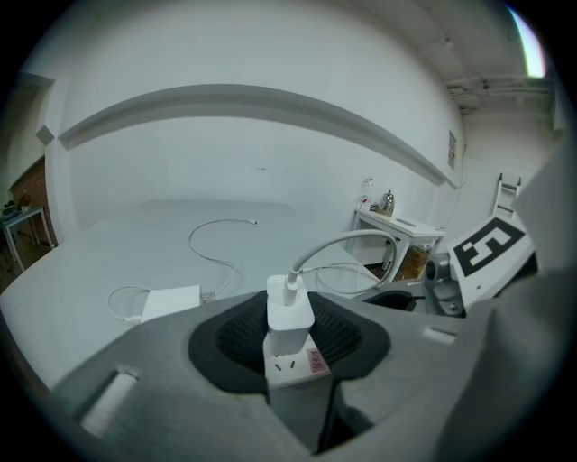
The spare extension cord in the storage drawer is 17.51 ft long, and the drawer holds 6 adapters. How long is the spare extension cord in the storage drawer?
The spare extension cord is 17.51 ft long.
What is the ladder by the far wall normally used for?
It is used for climbing up to reach high places.
Distance from camera to the spot at pixel (383, 196) minus distance to the spot at pixel (407, 238): what is it, in mm?
427 millimetres
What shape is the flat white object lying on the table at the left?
Roughly rectangular
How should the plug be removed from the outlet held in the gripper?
Grip the plug by its body and pull it straight out rather than tugging on the cable.
how far away is the white charger at (289, 310) from the camera in this shot
Measure in mm.
89 millimetres
How far off is the spot at pixel (368, 133) from whoever took this picture, in mm?
962 millimetres
